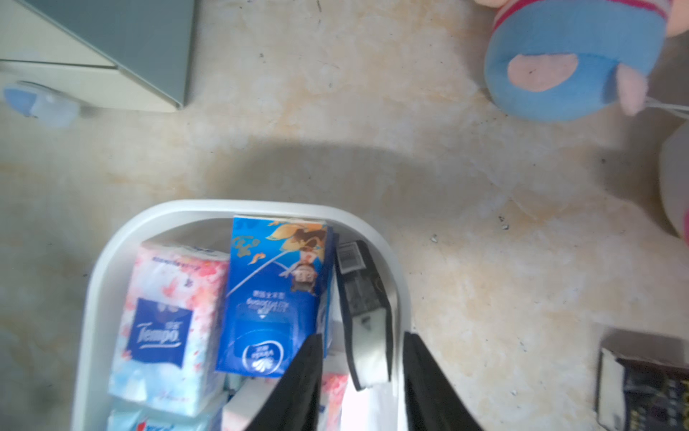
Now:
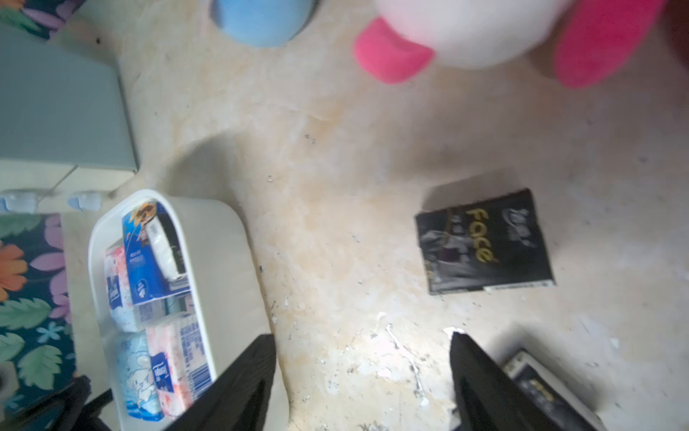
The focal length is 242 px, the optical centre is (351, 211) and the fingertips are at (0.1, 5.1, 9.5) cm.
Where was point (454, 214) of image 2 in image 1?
[670, 378]
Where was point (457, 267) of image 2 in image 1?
[662, 427]
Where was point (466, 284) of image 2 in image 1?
out of view
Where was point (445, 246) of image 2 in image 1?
[655, 403]
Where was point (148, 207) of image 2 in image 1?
[320, 232]
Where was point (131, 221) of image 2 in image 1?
[272, 238]
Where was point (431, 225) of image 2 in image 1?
[647, 379]
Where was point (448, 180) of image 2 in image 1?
[628, 327]
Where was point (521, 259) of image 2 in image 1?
out of view
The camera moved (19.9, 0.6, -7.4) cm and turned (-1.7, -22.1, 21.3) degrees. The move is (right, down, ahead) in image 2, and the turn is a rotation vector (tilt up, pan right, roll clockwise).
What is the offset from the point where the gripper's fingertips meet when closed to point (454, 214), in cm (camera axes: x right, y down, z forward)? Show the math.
Same point in image 1: (670, 378)
Lens distortion: small
Without the rotation = (670, 378) rotated by (1.7, 22.1, -21.3) degrees = (1389, 262)
Shift in x = 1389 − 454 = 935 px
Pixels from centre = 1389 − 351 = 1038 px
Depth = (focal length × move right − pixels from centre × move ahead) ÷ shift = (242 × 19.9 − 1038 × (-7.4)) ÷ 935 = (4815.8 − (-7681.2)) ÷ 935 = 12497 ÷ 935 = 13.4 cm
Right of the camera = (x − centre x) × depth ÷ focal length = (454 − 351) × 13.4 ÷ 242 = 5.7 cm
Down from the camera = (y − centre y) × depth ÷ focal length = (214 − 211) × 13.4 ÷ 242 = 0.2 cm
Offset = (right, down, depth) − fingertips = (5.7, 0.2, 13.4) − (0.1, 5.1, 9.5) = (5.6, -4.9, 3.9) cm
Between the fingers? no
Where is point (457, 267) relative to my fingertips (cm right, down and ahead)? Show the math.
Same point in image 1: (662, 427)
Lens distortion: small
Without the rotation = (662, 427) rotated by (1.7, 22.1, -21.3) degrees = (1405, 379)
Shift in x = 1405 − 457 = 948 px
Pixels from centre = 1405 − 351 = 1054 px
Depth = (focal length × move right − pixels from centre × move ahead) ÷ shift = (242 × 19.9 − 1054 × (-7.4)) ÷ 948 = (4815.8 − (-7799.6)) ÷ 948 = 12615.4 ÷ 948 = 13.3 cm
Right of the camera ≈ 5.8 cm
Down from the camera ≈ 2.9 cm
Offset = (right, down, depth) − fingertips = (5.8, 2.9, 13.3) − (0.1, 5.1, 9.5) = (5.7, -2.2, 3.8) cm
Between the fingers? no
